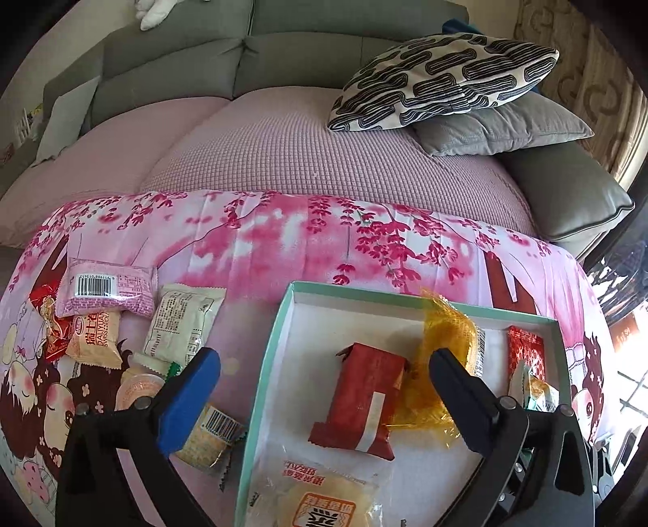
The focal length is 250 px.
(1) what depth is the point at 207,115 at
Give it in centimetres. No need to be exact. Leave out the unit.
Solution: 54
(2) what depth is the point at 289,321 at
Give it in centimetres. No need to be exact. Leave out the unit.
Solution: 20
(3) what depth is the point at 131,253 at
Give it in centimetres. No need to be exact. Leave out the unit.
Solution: 22
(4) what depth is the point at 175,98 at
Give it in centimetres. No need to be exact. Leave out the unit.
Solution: 58
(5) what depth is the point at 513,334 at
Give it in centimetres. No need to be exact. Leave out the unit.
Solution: 19
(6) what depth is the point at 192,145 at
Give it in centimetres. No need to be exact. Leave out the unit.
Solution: 35
